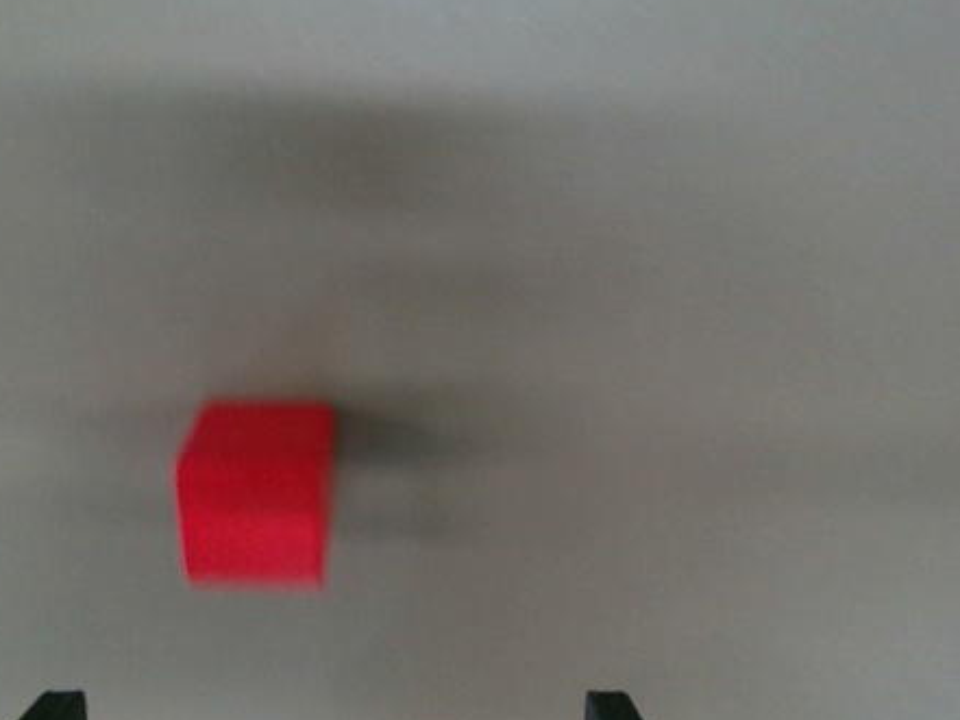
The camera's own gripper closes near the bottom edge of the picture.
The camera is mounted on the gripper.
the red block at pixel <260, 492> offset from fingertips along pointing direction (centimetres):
11
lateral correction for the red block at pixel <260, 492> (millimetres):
left by 33
